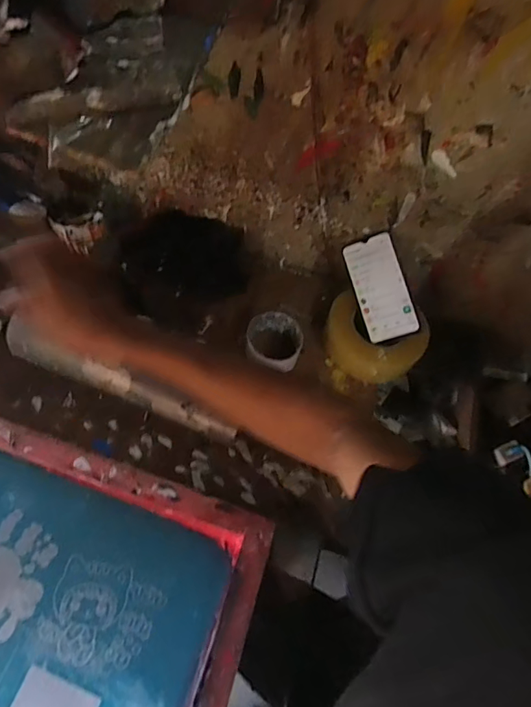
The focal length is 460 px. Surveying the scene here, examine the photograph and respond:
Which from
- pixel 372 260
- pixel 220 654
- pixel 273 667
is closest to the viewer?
pixel 220 654

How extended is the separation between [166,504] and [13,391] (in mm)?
284

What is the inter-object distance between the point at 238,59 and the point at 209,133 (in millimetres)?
112

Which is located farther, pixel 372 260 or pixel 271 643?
pixel 372 260

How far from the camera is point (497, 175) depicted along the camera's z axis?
0.561 meters

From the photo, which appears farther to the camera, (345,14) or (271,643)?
(271,643)

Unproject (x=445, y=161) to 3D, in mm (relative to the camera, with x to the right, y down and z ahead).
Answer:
(213, -231, 561)

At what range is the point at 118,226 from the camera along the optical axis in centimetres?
75.0

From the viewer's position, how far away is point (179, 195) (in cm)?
71.1

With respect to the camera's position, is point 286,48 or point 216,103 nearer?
point 286,48

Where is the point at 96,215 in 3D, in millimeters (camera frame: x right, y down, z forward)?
(-258, -211, 671)

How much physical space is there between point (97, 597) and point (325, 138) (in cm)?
59.3

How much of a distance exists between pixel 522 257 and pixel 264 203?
36.3cm

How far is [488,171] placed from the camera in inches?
21.96

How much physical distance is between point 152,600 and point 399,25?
644 mm

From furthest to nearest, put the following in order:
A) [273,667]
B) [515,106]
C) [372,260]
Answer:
[372,260], [273,667], [515,106]

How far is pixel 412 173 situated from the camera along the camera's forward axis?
585mm

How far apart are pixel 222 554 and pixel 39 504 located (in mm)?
222

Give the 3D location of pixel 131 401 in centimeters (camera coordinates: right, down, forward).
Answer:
(-17.5, 6.2, 58.2)

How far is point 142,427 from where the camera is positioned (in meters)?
0.606

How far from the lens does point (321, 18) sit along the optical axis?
0.467 metres

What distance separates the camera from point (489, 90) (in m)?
0.486

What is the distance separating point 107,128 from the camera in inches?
12.73
